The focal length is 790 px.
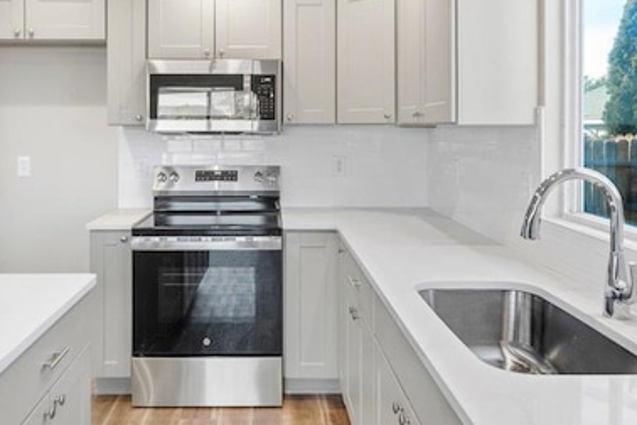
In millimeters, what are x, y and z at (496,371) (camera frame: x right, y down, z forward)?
(321, 288, 1428)

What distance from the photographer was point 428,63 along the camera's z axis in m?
3.31

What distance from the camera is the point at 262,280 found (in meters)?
3.89

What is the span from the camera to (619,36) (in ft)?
8.16

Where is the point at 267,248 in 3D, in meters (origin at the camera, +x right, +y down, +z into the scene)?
(-0.26, 0.18, 3.87)

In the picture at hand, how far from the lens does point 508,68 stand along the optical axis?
9.46 ft

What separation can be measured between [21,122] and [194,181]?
44.9 inches

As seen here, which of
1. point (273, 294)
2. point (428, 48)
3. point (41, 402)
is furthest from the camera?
point (273, 294)

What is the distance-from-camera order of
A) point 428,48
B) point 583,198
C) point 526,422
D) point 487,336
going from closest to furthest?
point 526,422 < point 487,336 < point 583,198 < point 428,48

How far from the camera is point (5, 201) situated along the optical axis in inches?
185

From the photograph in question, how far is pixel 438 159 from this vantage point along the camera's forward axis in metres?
4.42

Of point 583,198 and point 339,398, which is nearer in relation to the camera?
point 583,198

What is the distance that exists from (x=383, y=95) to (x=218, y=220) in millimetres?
1098

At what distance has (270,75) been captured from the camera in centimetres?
422

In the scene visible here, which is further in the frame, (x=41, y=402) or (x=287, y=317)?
(x=287, y=317)

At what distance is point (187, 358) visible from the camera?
3.86 m

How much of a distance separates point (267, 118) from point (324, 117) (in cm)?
33

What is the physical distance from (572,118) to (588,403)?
171 centimetres

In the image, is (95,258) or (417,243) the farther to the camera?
(95,258)

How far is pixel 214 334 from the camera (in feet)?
12.7

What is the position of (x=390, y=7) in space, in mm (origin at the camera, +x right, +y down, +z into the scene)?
(366, -1055, 4127)

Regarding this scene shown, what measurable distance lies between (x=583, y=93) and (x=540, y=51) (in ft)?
0.76

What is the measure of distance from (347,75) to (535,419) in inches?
130
